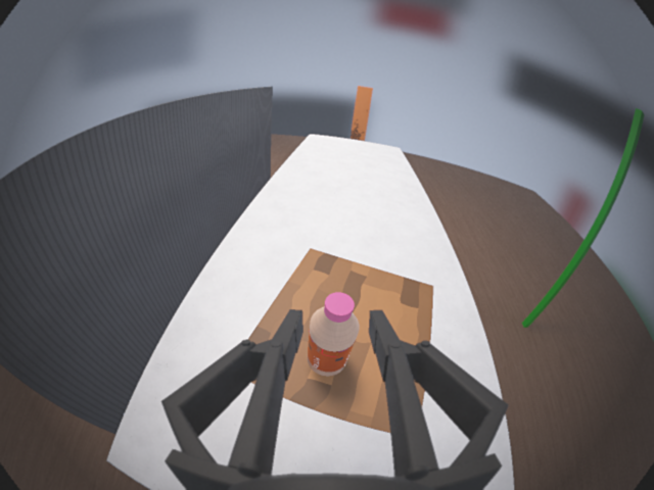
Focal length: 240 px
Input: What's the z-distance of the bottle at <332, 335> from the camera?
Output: 24.5 cm
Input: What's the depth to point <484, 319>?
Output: 131.7 cm
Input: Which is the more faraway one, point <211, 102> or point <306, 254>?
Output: point <211, 102>
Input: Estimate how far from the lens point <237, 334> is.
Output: 33.8 cm
